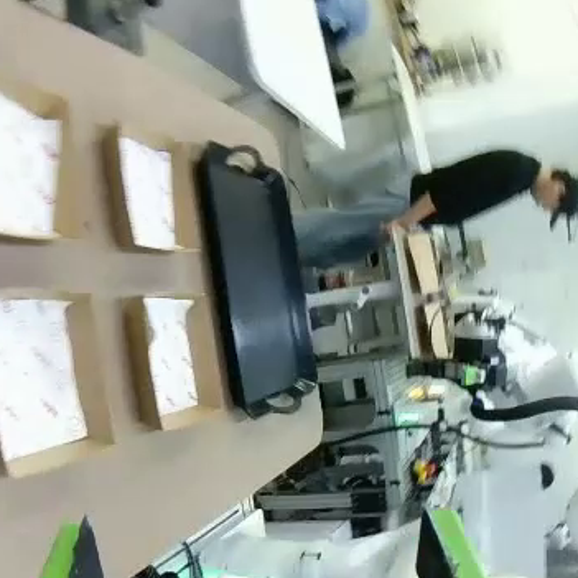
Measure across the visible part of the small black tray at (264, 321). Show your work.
Actual size ≈ 41.4 cm
Edge pixels: (234, 148), (279, 413)
Apparent size = √((279 − 234)² + (413 − 148)²) = 269 px
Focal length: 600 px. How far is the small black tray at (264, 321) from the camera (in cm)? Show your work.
Distance = focal length × actual size ÷ apparent size = 600 × 41.4 ÷ 269 = 92.3 cm
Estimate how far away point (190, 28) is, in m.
1.97
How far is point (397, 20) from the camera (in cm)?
396.4
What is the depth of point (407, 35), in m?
3.97
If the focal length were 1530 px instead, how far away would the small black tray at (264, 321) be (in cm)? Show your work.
Distance = focal length × actual size ÷ apparent size = 1530 × 41.4 ÷ 269 = 235.5 cm
